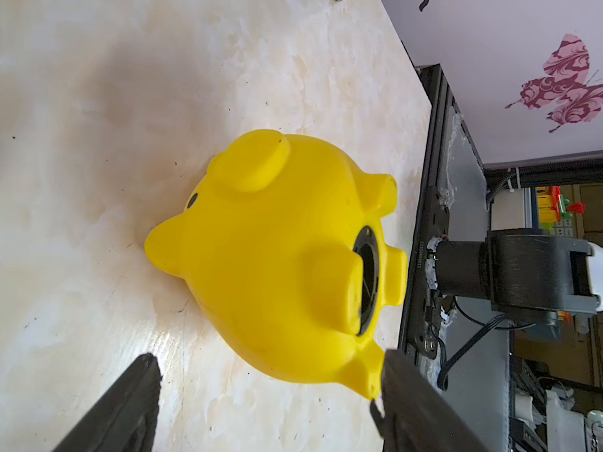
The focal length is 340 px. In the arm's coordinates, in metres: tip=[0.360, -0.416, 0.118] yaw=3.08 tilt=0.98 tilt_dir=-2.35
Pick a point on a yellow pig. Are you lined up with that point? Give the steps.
Yellow pig: at (266, 267)
Where the gripper would land if it went straight down: (118, 324)
Offset right in the image ≈ 0.023 m
Offset up in the image ≈ 0.025 m
Image right, in the arm's axes = (cos(yaw), sin(yaw)) = (cos(3.08), sin(3.08)) = (-0.998, 0.062)
Image up, in the arm's axes = (-sin(yaw), cos(yaw)) = (-0.062, -0.998)
Move = offset right × image right + offset up × image up = 0.023 × (-0.998, 0.062) + 0.025 × (-0.062, -0.998) = (-0.025, -0.024) m
Target = tip + move = (0.360, -0.416) + (-0.025, -0.024) = (0.335, -0.440) m
Distance to move = √((-0.025)² + (-0.024)²) = 0.035 m
Lined up (within 0.02 m)? 0.035 ≥ 0.02, so no
